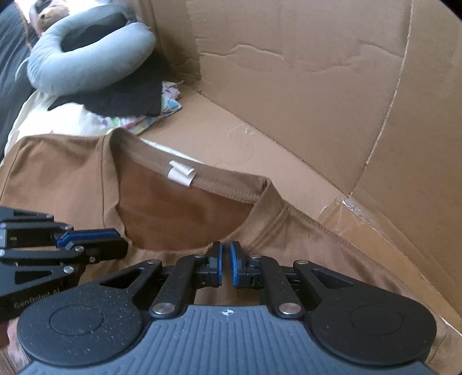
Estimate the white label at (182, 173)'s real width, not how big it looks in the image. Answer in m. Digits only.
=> 0.019
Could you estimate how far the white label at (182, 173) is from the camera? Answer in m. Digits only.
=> 0.200
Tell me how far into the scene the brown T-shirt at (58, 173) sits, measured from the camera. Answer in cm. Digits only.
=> 20.8
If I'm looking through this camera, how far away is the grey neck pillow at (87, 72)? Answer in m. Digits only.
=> 0.241
